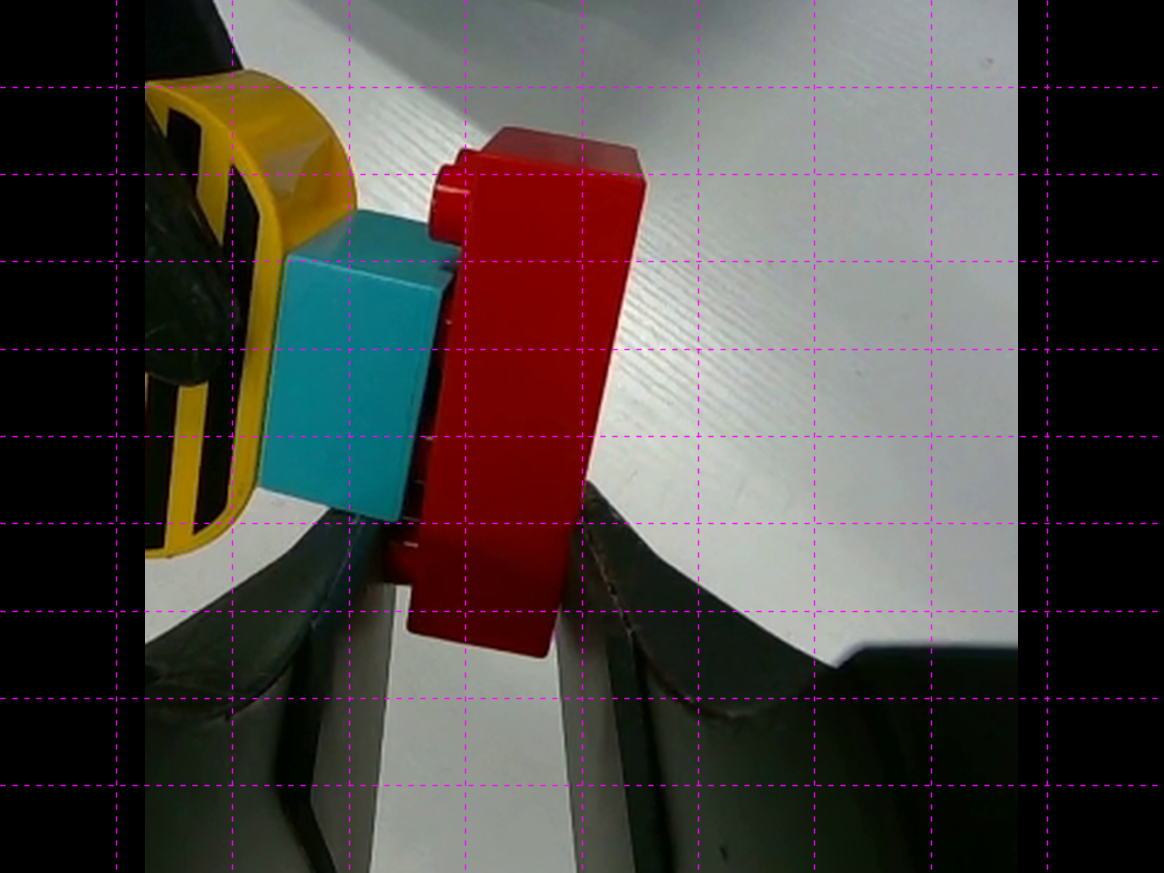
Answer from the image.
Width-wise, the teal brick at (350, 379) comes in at 1.9 cm.
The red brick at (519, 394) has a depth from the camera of 11.5 cm.
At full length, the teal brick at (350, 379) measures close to 4.0 cm.
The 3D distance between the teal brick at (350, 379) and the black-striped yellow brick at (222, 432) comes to 1.9 cm.
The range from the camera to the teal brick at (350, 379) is 11.8 cm.
